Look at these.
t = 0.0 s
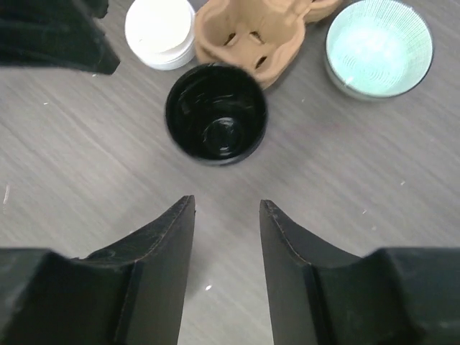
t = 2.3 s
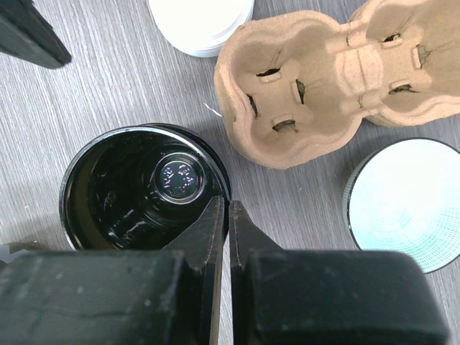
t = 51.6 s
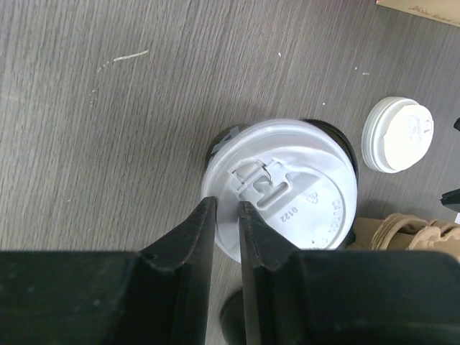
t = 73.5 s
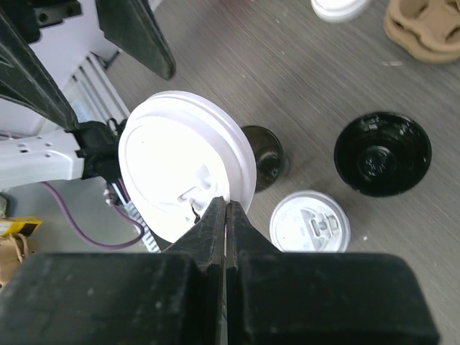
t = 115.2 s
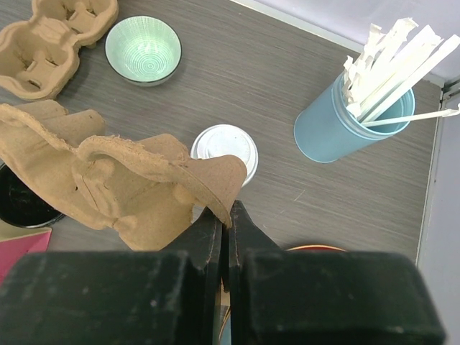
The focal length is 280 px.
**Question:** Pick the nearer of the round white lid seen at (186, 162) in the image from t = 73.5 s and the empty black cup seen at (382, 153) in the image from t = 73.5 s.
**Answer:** The round white lid is nearer the lens.

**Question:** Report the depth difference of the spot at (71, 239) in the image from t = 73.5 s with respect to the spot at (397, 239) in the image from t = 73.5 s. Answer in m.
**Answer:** By about 0.27 meters.

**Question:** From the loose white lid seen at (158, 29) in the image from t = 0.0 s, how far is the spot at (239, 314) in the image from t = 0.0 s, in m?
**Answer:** Somewhere around 0.35 meters.

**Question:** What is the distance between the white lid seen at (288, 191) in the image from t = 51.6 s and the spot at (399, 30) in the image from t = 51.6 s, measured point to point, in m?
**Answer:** About 0.27 meters.

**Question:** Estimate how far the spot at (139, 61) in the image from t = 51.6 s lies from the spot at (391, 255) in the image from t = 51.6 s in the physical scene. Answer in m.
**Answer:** Roughly 0.20 meters.

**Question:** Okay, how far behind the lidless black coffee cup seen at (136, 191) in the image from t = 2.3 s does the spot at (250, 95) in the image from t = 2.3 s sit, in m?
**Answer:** It's 0.04 meters farther away.

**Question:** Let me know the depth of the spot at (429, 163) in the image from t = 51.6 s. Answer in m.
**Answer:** About 0.42 meters.

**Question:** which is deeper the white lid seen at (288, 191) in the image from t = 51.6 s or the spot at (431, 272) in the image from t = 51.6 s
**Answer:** The white lid seen at (288, 191) in the image from t = 51.6 s is deeper.

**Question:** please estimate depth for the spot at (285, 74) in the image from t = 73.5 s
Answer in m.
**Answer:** It's 0.45 meters away.

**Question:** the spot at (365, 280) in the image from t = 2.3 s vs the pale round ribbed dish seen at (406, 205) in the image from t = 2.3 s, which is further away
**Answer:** The pale round ribbed dish seen at (406, 205) in the image from t = 2.3 s lies farther out.

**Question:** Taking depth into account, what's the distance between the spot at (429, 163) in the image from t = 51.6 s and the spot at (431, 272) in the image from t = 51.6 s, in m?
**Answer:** The distance is about 0.47 meters.

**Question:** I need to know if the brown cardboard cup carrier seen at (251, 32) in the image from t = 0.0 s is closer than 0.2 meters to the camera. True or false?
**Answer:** false

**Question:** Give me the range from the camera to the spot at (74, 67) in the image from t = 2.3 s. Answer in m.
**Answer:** It's about 0.26 meters away.

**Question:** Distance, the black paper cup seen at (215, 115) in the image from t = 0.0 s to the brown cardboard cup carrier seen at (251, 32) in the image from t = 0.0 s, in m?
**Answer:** Best guess: 0.11 meters.

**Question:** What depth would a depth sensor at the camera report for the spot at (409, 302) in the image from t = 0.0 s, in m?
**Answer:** I'd estimate 0.03 meters.

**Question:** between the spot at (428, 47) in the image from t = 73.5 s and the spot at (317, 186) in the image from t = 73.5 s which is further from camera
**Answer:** I'd go with the spot at (317, 186) in the image from t = 73.5 s.

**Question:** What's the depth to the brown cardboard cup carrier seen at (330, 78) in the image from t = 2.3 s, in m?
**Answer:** The depth is 0.21 meters.

